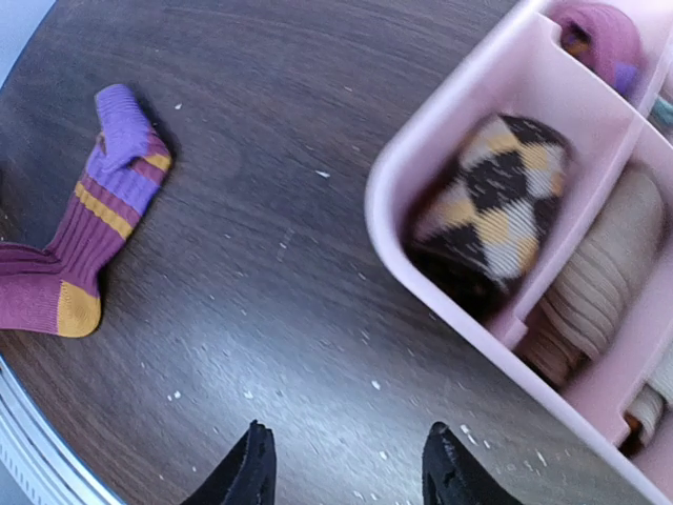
Q: How distant is the sock near <79, 258> from the tray near <426, 142>?
A: About 0.240 m
Q: Estimate how far from the lens point <337, 449> is.
A: About 0.176 m
Q: How far is the sock near <79, 258> from where the picture was taken?
A: About 0.207 m
